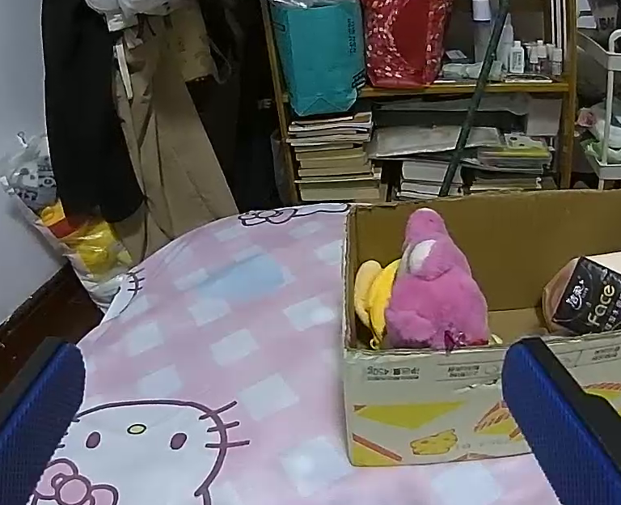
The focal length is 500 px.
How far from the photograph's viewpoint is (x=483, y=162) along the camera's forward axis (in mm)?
1110

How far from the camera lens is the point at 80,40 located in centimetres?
87.6

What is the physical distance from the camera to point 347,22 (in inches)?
37.44

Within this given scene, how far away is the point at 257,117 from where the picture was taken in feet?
3.977

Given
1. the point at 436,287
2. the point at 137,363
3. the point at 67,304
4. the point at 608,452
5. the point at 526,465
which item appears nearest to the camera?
the point at 608,452

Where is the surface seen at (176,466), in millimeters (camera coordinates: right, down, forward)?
(-89, 148, 311)

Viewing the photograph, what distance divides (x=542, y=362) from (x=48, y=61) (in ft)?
3.569

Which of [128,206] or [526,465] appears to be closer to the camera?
[526,465]

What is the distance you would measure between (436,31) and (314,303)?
0.783 m

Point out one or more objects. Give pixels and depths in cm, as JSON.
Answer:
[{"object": "yellow plush", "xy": [370, 298], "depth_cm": 34.6}, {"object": "black tissue pack", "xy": [609, 303], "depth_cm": 27.1}, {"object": "wooden shelf", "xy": [433, 91], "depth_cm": 102.5}, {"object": "pink plush toy", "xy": [434, 290], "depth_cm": 22.6}, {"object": "cardboard box", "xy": [442, 406], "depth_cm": 25.2}, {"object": "pink Hello Kitty bed cover", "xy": [219, 342], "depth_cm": 42.2}]

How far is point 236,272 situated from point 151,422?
20.0 centimetres

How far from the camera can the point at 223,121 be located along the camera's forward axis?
1.168m

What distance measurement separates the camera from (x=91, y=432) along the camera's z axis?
1.135 feet

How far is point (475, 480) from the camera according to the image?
0.278 metres

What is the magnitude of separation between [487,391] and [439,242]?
0.275ft

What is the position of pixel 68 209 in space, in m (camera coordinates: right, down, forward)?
(-0.534, -0.086, 1.008)

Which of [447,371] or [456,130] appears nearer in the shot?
[447,371]

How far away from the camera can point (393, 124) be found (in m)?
1.138
